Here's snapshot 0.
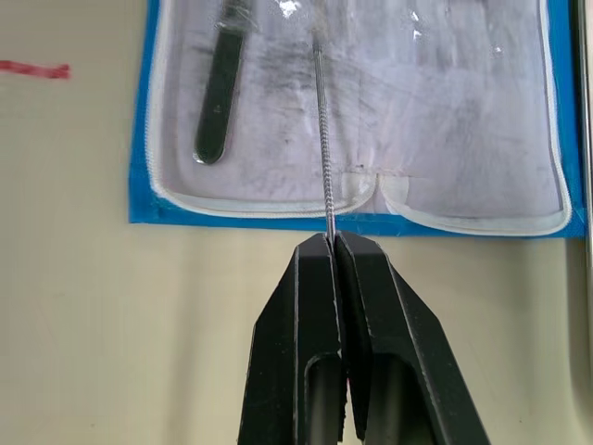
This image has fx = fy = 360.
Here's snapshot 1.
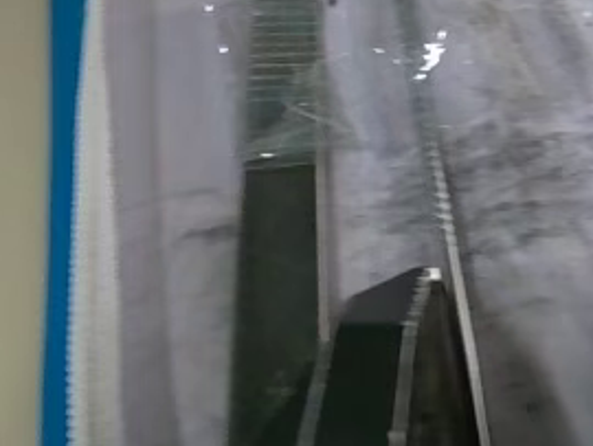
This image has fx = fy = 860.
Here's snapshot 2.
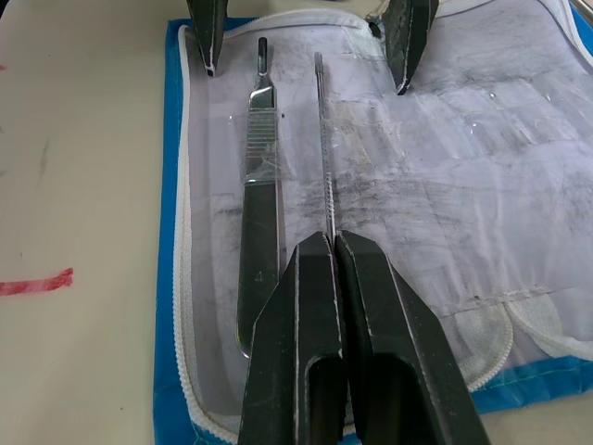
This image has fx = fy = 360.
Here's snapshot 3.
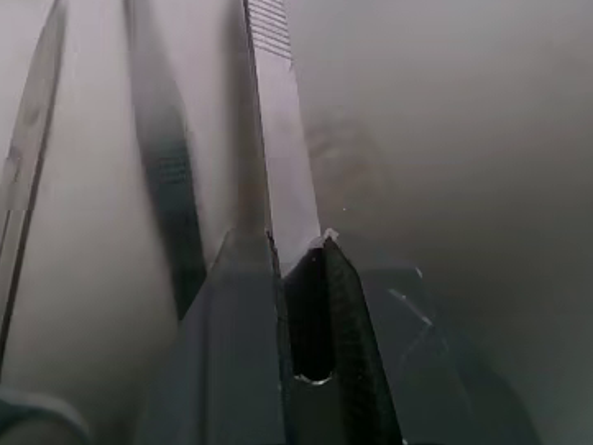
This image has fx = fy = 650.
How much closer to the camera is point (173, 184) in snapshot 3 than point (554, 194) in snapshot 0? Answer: 0.042 meters
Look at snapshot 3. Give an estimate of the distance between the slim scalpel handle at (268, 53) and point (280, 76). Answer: 0.007 meters
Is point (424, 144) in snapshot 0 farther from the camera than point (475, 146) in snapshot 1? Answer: yes
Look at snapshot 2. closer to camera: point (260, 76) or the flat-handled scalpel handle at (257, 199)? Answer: the flat-handled scalpel handle at (257, 199)
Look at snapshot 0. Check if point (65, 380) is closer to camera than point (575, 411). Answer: yes
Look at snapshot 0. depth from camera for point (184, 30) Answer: 0.132 meters
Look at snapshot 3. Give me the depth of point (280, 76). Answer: 0.138 meters
